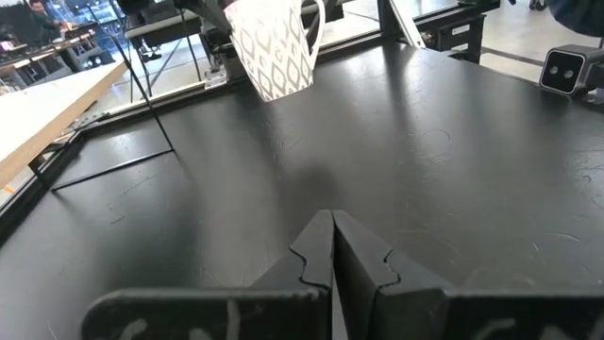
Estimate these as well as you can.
Prompt: Is the camera closer to the spot at pixel <492, 52> than to the spot at pixel <149, 264>? (Y/N)
Response: N.

Prompt: How far into the scene is the spot at pixel <260, 184>, counting from the camera? Spell it out.
Response: Three hundred forty-nine millimetres.

Prompt: Please compute the straight-line distance between the spot at pixel <578, 177> and the spot at pixel <149, 264>. Spell it out.
Response: Three hundred seventy-six millimetres.

Prompt: From the camera, how far is the spot at pixel <360, 74>? Spell it out.
Response: Five hundred sixty-two millimetres.

Prompt: need distance the spot at pixel <492, 52> to the spot at pixel <152, 28>
Spell it out.
Response: Two thousand seven hundred five millimetres.

Prompt: I'm trying to tell which is farther from the camera, the spot at pixel <391, 108> or the spot at pixel <152, 28>.
Response: The spot at pixel <152, 28>.

Prompt: Where along the depth axis is the spot at pixel <578, 177>, counting from the camera? Spell it out.
Response: Two hundred forty-one millimetres.

